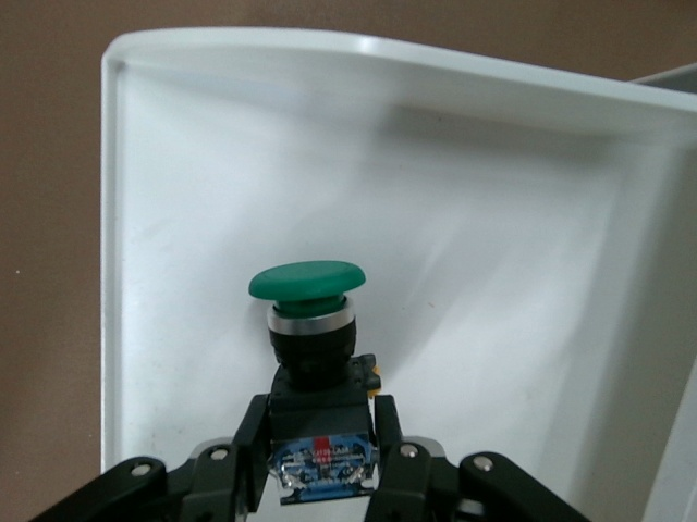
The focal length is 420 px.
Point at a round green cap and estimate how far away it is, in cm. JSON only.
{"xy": [306, 288], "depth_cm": 13.9}
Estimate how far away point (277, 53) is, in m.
0.114
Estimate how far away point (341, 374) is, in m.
0.147
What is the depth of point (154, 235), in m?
0.159
